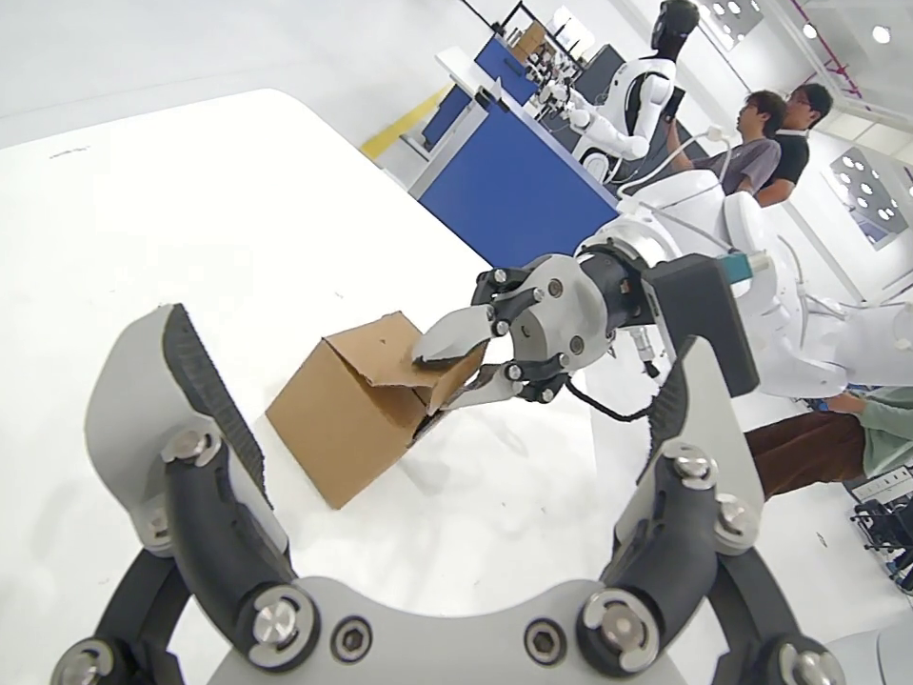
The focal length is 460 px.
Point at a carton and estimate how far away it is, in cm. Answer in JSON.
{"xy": [340, 419], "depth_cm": 26.9}
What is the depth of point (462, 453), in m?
0.401
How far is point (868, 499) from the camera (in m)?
4.792
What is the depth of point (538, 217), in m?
1.177
